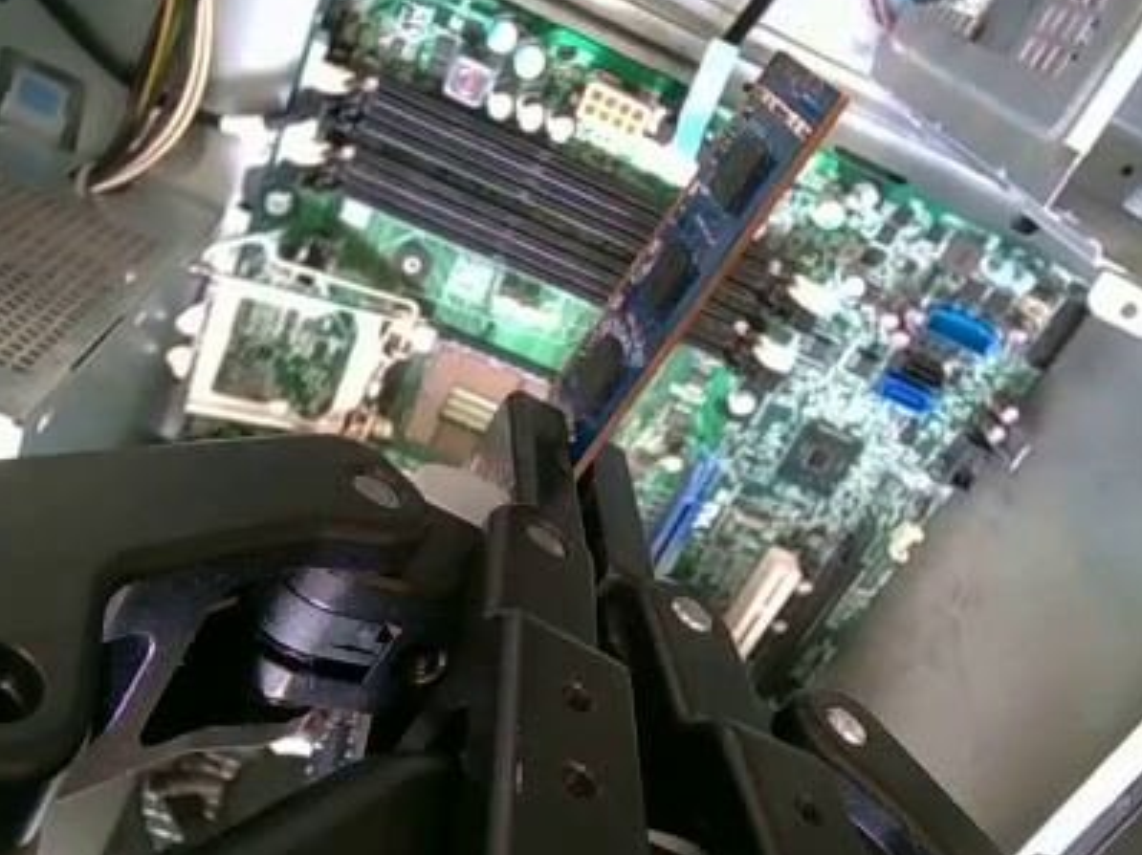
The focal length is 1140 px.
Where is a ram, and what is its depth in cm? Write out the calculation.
Location: (704, 248)
Edge pixels: (572, 413), (814, 75)
Size in the image = sqrt((814 - 572)^2 + (413 - 75)^2) = 416 px
Physical size: about 5.6 cm
Distance = focal length * physical size / size in the image = 1140 * 5.6 / 416 = 15.3 cm
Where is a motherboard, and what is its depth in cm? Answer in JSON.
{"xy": [876, 319], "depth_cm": 34.8}
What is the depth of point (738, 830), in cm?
8.8
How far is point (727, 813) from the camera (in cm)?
9.0
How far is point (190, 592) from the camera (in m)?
0.096
